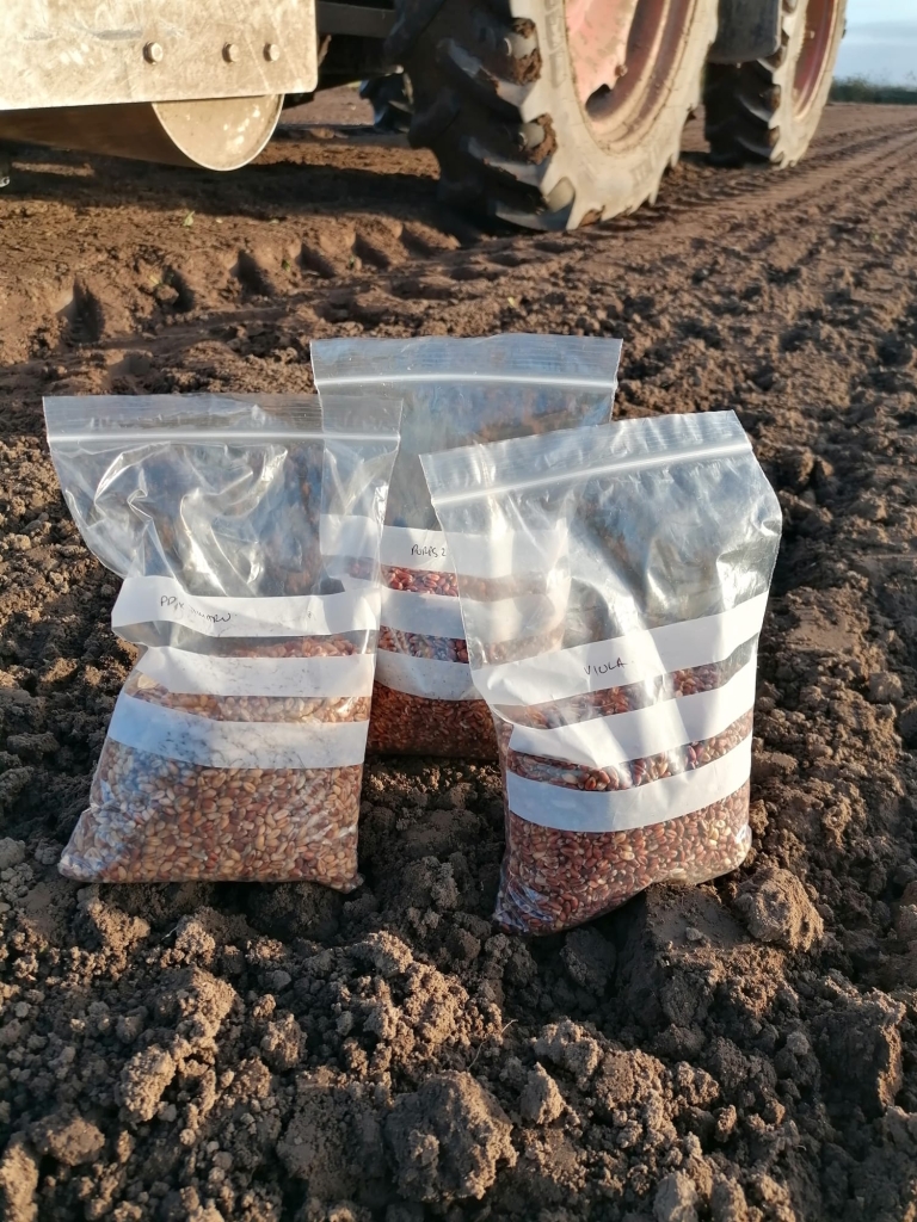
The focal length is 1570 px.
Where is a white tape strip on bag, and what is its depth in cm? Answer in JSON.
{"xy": [621, 658], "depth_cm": 72.5}
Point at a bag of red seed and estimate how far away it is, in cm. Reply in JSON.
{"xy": [613, 650], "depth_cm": 72.5}
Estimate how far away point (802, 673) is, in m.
0.902
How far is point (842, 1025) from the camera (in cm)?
66.9
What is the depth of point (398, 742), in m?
0.847
